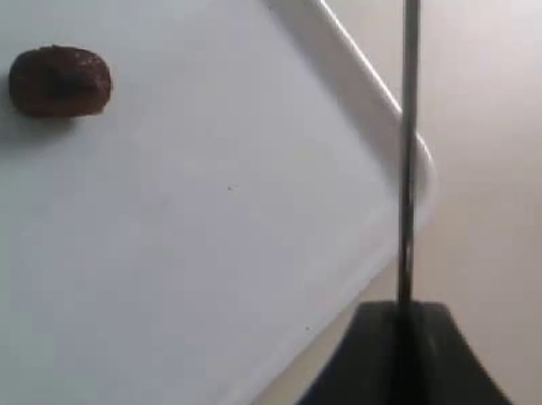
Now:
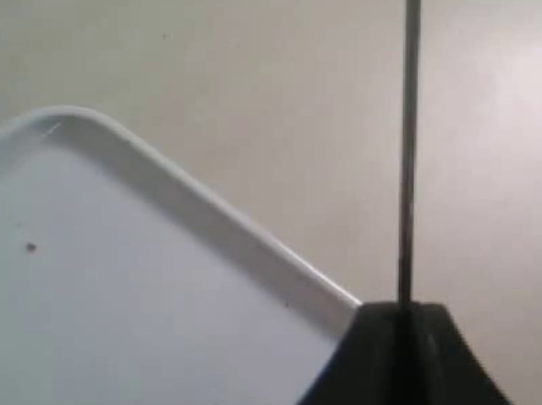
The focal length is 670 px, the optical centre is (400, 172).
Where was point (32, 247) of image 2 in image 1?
out of view
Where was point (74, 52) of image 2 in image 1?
out of view
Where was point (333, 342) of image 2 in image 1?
[308, 64]
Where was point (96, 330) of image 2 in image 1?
out of view
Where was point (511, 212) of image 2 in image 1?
[517, 12]
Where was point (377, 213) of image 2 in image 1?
out of view
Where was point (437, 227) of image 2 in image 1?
out of view
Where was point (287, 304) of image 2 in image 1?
[269, 7]
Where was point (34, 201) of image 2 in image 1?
out of view
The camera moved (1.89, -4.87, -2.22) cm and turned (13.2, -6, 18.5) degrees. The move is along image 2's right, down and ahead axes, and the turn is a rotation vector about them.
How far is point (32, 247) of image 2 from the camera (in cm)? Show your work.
Same point in image 1: out of view, so can't triangulate
Estimated depth ≈ 28.5 cm
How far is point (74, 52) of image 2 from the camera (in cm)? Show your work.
Same point in image 1: out of view, so can't triangulate
Estimated depth ≈ 35.7 cm
